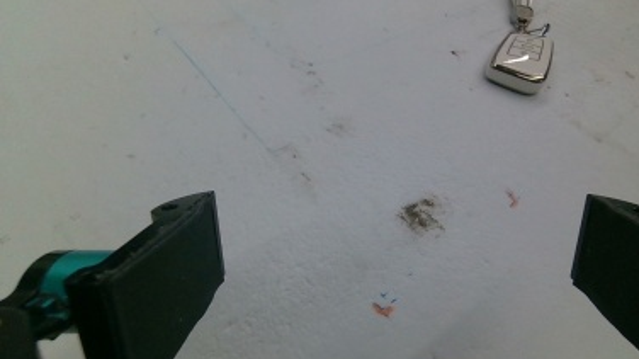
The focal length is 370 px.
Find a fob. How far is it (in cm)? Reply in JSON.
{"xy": [519, 67], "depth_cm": 26.0}
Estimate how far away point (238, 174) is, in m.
0.20
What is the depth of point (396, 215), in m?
0.19
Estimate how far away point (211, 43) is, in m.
0.26
